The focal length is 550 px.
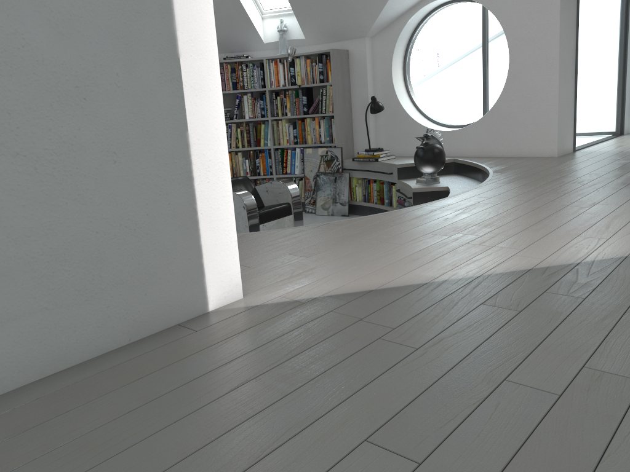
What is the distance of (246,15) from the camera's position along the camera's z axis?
265 inches

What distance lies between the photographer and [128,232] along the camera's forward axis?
5.48 ft

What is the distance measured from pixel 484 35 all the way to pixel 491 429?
23.4 metres

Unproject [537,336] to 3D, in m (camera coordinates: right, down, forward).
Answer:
(0.63, 0.33, 1.55)

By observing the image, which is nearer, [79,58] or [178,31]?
[79,58]

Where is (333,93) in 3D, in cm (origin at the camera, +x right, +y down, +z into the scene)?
(23, -157, 677)

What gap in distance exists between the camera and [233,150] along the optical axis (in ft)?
24.0

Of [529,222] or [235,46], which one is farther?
[235,46]

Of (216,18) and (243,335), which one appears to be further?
(216,18)

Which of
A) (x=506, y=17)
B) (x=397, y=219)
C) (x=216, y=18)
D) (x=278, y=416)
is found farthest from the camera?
(x=216, y=18)

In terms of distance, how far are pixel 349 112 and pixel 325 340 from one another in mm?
5681

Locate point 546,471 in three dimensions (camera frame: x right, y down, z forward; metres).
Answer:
(0.42, 0.46, 1.00)

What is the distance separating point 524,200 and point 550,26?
279 centimetres

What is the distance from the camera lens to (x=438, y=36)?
35.6 m

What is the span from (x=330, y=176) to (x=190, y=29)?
5.20m

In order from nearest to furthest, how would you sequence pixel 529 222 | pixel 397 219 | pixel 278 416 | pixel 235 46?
pixel 278 416 < pixel 529 222 < pixel 397 219 < pixel 235 46

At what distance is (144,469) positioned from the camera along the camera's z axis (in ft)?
3.56

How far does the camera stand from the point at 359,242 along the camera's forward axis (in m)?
2.74

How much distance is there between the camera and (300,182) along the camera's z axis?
7.29 metres

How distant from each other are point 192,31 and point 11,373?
115 centimetres

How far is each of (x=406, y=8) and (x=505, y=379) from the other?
18.9ft

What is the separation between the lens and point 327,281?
217cm

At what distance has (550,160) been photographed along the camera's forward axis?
5.38 m
